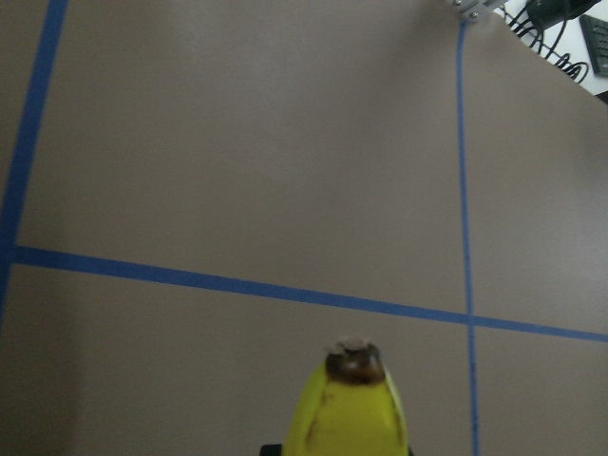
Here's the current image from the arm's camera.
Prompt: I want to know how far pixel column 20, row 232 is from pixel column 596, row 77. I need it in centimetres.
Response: Straight line: 116.1 centimeters.

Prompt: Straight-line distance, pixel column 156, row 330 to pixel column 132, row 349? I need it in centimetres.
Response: Around 1.8 centimeters, point to point.

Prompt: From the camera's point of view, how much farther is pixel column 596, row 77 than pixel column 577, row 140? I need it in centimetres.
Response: 31.5 centimeters more distance.

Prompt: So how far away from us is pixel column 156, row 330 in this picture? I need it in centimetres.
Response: Roughly 28.5 centimeters.

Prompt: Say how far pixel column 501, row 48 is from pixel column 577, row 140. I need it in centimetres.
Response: It comes to 20.9 centimeters.

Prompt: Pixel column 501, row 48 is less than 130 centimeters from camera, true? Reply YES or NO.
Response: YES

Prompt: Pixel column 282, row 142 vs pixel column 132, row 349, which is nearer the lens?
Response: Pixel column 132, row 349, I think.

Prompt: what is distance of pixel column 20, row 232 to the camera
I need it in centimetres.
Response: Looks like 25.1 centimeters.

